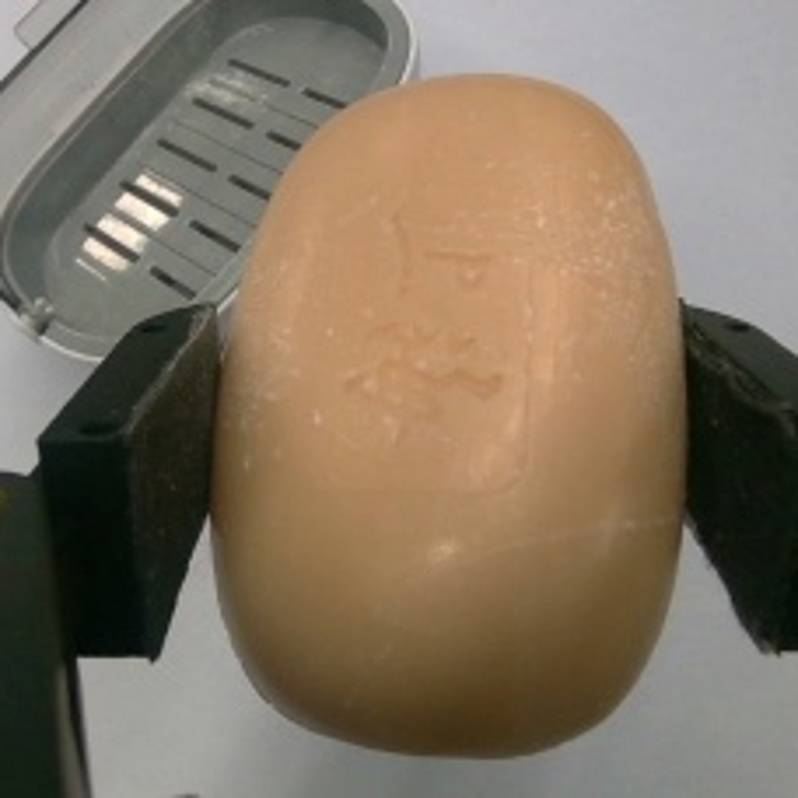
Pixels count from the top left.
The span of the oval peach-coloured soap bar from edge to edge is 5.6 cm.
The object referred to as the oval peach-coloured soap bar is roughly 8.5 cm long.
